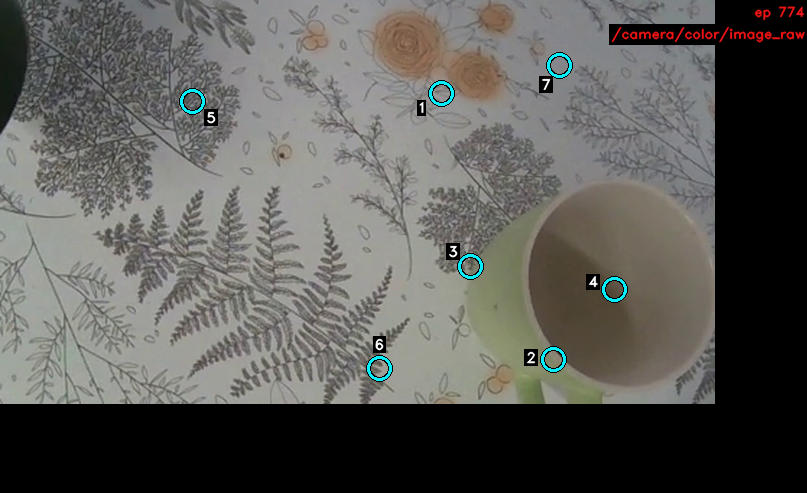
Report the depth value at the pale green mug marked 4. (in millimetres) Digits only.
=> 288
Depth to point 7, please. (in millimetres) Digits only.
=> 363
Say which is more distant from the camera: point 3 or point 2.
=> point 3
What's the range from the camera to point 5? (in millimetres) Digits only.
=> 326
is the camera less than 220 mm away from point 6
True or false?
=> false
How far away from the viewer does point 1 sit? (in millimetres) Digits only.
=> 347
